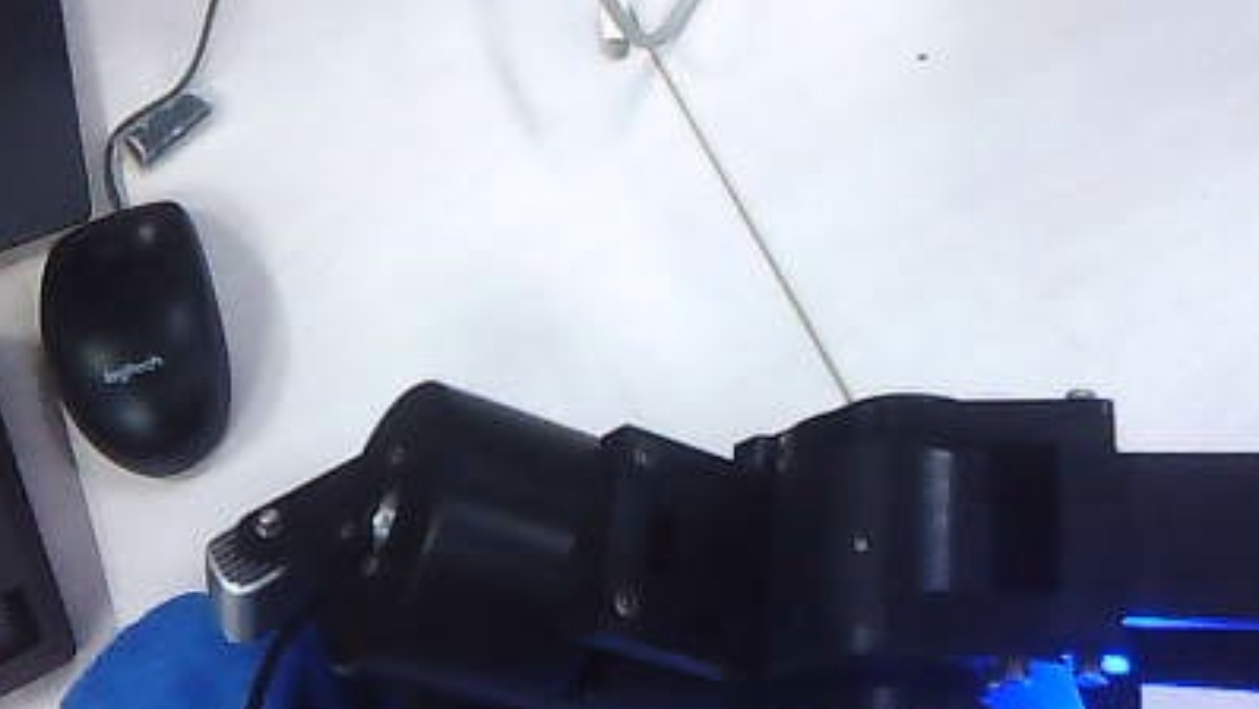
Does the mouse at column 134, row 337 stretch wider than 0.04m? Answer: yes
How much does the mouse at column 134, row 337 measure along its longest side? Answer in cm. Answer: 10.6cm
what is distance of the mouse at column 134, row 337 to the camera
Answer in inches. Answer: 20.3in
